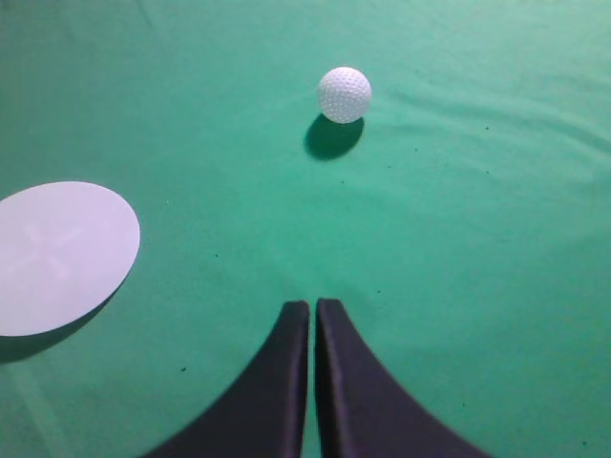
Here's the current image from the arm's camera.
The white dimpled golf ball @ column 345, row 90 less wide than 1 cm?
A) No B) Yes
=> A
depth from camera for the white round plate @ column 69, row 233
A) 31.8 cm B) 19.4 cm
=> A
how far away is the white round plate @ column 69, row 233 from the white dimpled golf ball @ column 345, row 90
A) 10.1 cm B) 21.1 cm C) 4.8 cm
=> B
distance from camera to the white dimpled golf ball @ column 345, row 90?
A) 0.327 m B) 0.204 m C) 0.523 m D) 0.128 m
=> A
